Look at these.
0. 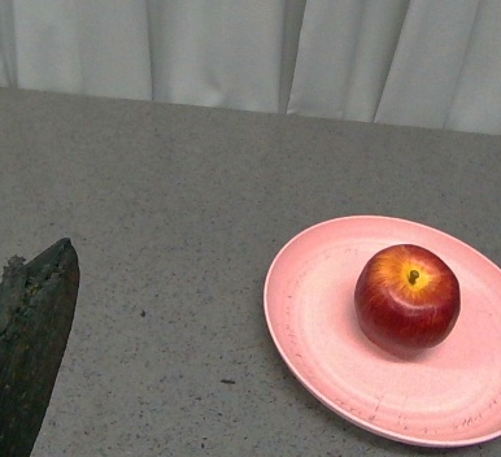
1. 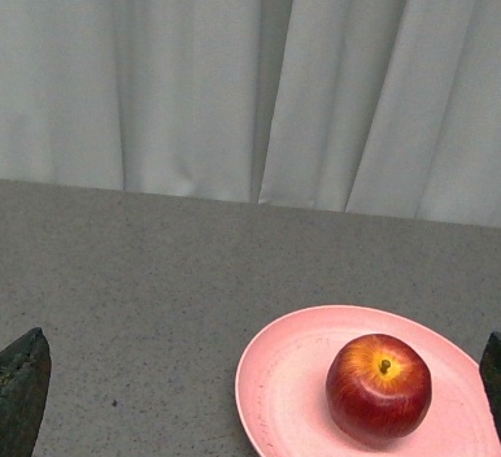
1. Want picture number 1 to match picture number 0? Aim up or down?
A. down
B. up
A
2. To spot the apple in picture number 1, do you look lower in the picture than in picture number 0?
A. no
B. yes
B
